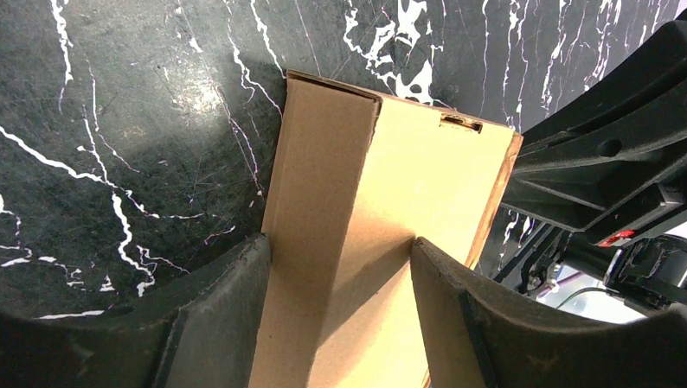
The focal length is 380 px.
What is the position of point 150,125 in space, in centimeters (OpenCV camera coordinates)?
(-5.9, -2.1, 11.5)

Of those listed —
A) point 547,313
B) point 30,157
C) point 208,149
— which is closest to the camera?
point 547,313

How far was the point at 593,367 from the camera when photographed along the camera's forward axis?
0.148ft

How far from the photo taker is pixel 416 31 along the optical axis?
177 mm

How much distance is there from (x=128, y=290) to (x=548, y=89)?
0.32 metres

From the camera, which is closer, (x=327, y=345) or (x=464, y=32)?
(x=327, y=345)

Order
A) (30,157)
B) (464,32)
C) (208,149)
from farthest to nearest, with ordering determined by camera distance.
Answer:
(464,32) → (208,149) → (30,157)

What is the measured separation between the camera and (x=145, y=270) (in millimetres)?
130

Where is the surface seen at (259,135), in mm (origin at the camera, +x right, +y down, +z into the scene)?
(-32, -22, 141)

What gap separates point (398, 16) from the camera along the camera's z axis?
0.545 ft

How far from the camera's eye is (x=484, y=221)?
184 millimetres

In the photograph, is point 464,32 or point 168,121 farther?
point 464,32

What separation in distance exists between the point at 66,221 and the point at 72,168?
0.65 inches

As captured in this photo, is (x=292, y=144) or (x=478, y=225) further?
(x=478, y=225)

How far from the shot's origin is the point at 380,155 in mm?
111

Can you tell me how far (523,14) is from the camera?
23.4cm

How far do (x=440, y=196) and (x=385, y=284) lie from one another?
4.0cm

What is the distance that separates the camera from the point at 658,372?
0.04m

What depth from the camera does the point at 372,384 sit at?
16.8 cm

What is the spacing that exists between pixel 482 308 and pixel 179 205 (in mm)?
103

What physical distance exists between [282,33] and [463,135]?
0.07 m

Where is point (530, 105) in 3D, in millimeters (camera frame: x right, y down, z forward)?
(145, -68, 287)

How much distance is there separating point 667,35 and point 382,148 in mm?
140
